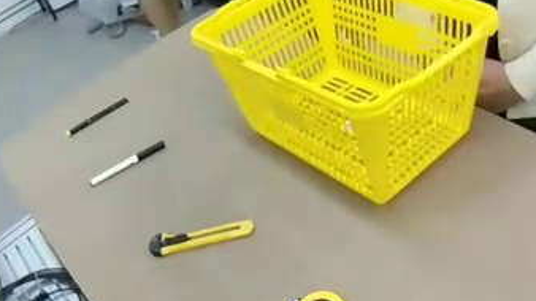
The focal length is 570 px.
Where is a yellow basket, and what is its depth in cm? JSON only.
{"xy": [351, 67], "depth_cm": 91.1}
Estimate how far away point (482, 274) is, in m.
0.62
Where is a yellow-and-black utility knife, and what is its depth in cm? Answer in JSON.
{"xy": [167, 244], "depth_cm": 74.9}
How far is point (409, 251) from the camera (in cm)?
66.7
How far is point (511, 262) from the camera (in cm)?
62.1
